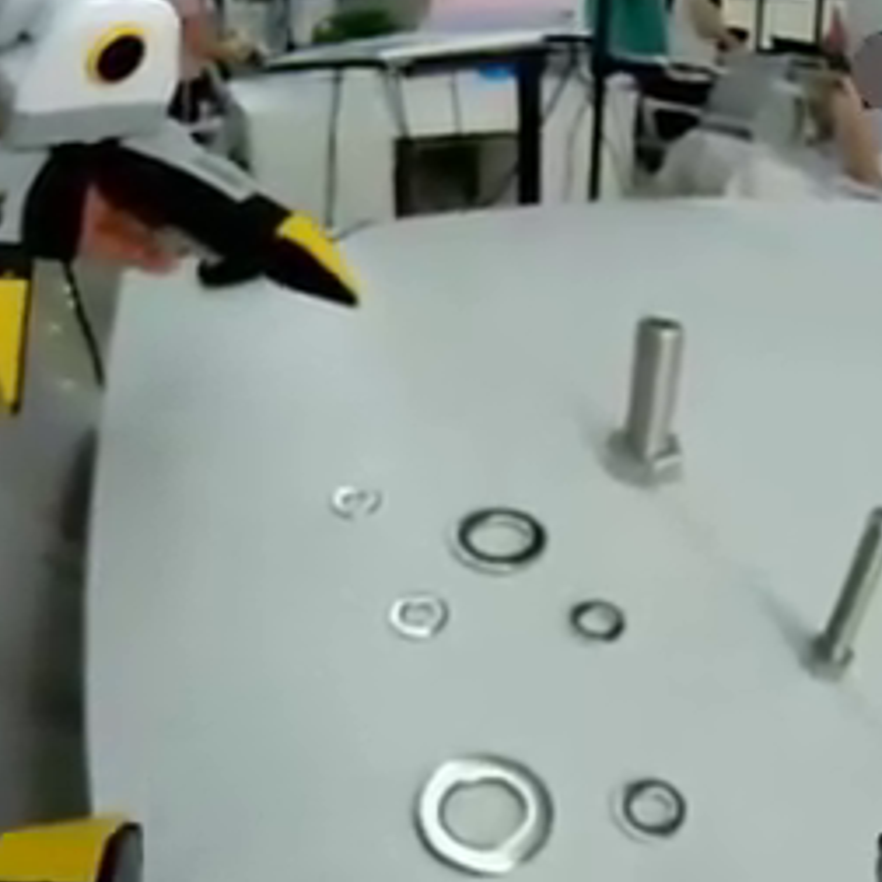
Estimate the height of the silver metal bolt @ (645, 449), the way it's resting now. approx. 6.5 cm
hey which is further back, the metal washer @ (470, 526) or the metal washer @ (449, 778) the metal washer @ (470, 526)
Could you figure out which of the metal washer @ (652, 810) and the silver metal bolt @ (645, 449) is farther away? the silver metal bolt
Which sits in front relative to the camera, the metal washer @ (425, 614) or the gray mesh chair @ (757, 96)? the metal washer
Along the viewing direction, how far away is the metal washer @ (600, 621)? approx. 23.9 cm
